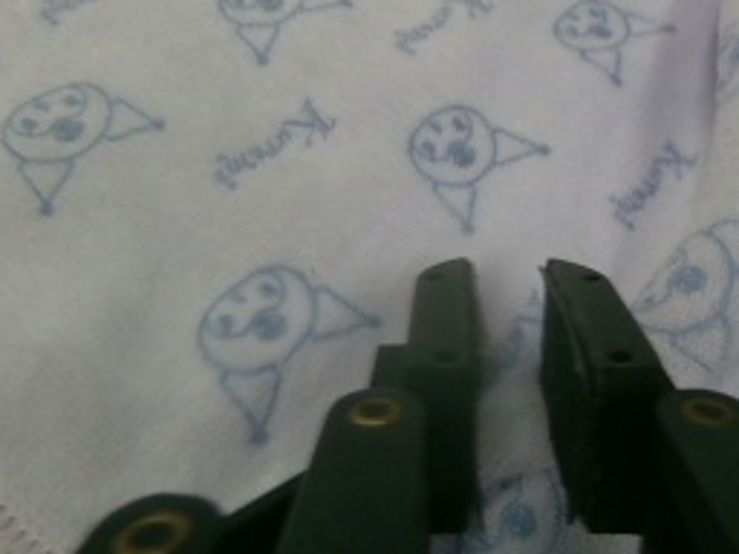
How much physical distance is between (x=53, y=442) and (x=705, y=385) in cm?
10.4

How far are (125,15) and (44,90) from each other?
2.8 cm

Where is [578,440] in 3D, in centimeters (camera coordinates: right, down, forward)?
(2.6, 2.1, 7.6)

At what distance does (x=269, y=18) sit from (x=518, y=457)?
11.8cm

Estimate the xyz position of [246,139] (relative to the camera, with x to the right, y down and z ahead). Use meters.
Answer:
(-0.025, -0.028, 0.134)

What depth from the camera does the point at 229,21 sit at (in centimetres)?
15.2

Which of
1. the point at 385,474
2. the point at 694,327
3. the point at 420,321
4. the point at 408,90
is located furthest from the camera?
the point at 408,90

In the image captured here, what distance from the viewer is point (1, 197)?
4.69 inches

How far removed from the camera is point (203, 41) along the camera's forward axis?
0.148m

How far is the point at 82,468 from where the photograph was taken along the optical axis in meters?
0.098

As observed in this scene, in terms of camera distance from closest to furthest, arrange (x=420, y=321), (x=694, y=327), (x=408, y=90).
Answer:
(x=420, y=321), (x=694, y=327), (x=408, y=90)

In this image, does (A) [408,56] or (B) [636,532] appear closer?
(B) [636,532]

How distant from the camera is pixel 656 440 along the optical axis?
2.64 inches

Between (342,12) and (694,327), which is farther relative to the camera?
(342,12)

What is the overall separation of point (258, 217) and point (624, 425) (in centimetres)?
7.8

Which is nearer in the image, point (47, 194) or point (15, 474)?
point (15, 474)

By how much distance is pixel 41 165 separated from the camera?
0.124m

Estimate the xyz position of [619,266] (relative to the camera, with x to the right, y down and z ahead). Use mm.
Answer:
(49, -2, 117)

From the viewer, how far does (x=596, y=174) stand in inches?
5.16

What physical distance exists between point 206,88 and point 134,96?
0.014 metres

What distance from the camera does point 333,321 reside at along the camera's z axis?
110 millimetres

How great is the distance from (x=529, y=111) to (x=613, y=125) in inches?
0.80

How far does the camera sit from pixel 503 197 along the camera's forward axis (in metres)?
0.125
